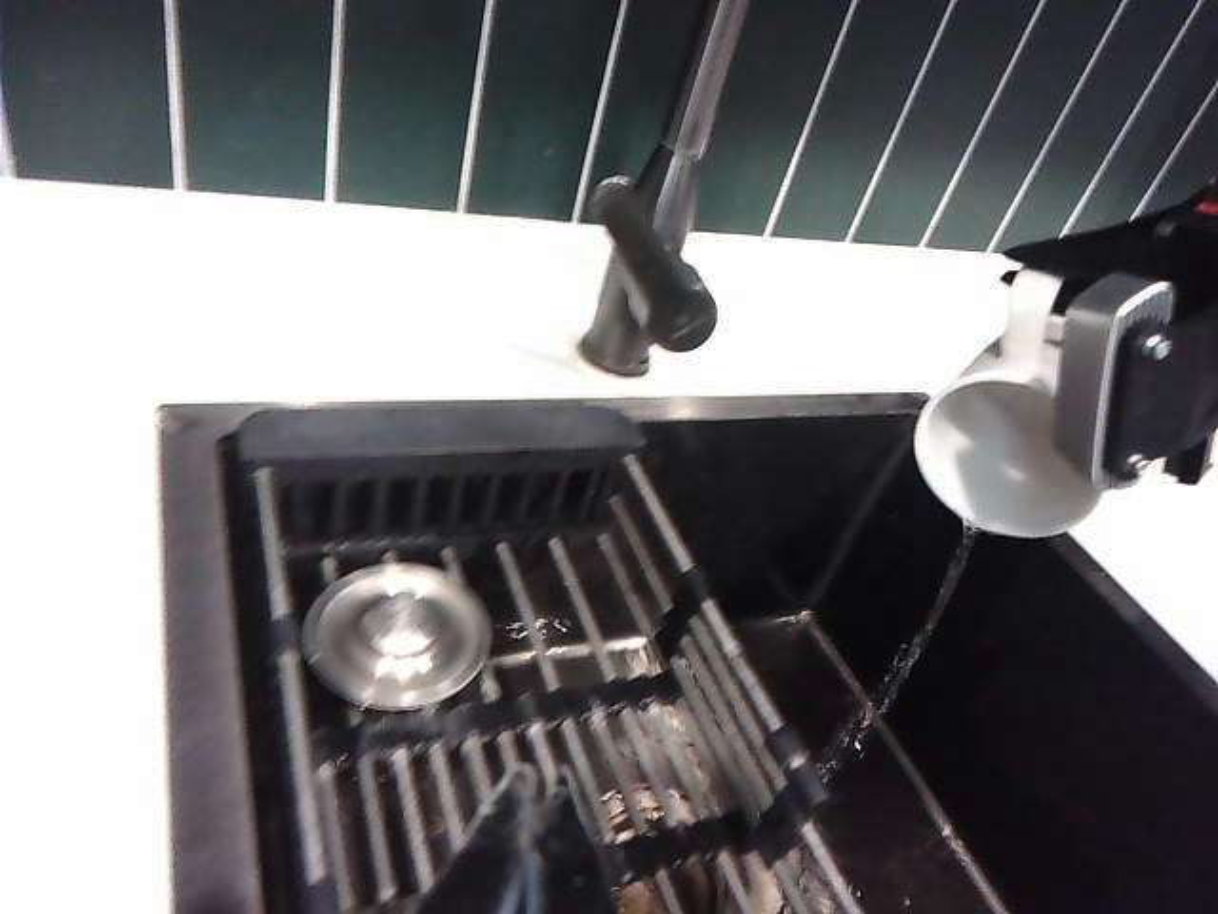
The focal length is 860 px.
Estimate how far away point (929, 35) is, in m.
0.578
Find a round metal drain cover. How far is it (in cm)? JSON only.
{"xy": [394, 633], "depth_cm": 41.1}
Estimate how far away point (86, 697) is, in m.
0.295
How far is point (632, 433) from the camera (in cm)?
49.3
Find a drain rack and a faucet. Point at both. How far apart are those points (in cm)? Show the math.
Drain rack: at (619, 684), depth ≈ 44.3 cm
Faucet: at (657, 303), depth ≈ 45.6 cm
Offset across the image ≈ 19.9 cm
Depth offset = 45.6 - 44.3 = 1.3 cm
Straight-line distance = √(offset across the image² + depth offset²) = √(19.9² + 1.3²) = 19.9 cm
